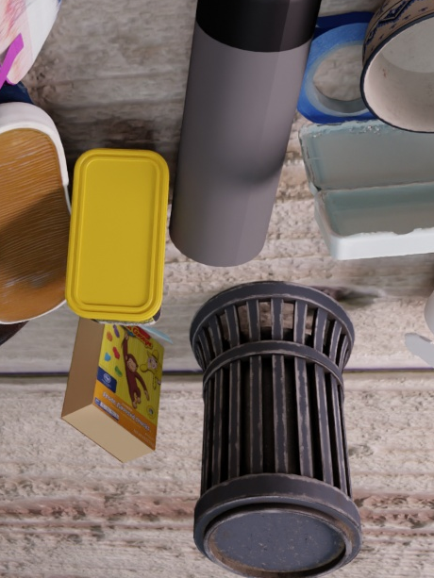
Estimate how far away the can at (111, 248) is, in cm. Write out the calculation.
Edges: (123, 148), (112, 322)
Actual size: about 14.1 cm
Apparent size = sqrt((123 - 112)^2 + (322 - 148)^2) = 174 px
Focal length: about 870 px
Distance from the camera = focal length * actual size / apparent size = 870 * 14.1 / 174 = 70.5 cm
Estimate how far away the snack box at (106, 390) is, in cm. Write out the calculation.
Edges: (138, 326), (118, 460)
Actual size: about 13.3 cm
Apparent size = sqrt((138 - 118)^2 + (460 - 326)^2) = 135 px
Distance from the camera = focal length * actual size / apparent size = 870 * 13.3 / 135 = 85.7 cm
